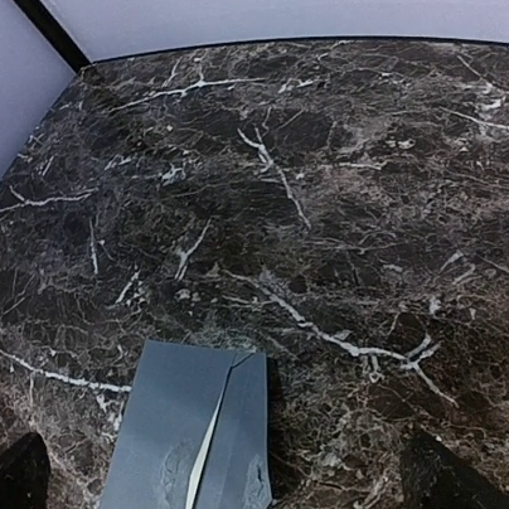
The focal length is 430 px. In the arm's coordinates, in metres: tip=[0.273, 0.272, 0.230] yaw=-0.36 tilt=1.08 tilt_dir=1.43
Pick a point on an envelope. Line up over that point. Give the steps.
Envelope: at (192, 450)
Going straight down, the gripper lands at: (347, 478)
Offset right in the image ≈ -0.121 m
Offset up in the image ≈ 0.029 m
Image right, in the arm's axes = (cos(yaw), sin(yaw)) = (cos(-0.36), sin(-0.36)) = (0.936, -0.352)
Image up, in the arm's axes = (-sin(yaw), cos(yaw)) = (0.352, 0.936)
Move = offset right × image right + offset up × image up = -0.121 × (0.936, -0.352) + 0.029 × (0.352, 0.936) = (-0.103, 0.070) m
New position = tip + move = (0.273, 0.272) + (-0.103, 0.070) = (0.170, 0.342) m
Length of the move = √((-0.103)² + 0.070²) = 0.125 m
Lined up before moving (within 0.02 m)? 0.125 ≥ 0.02, so no
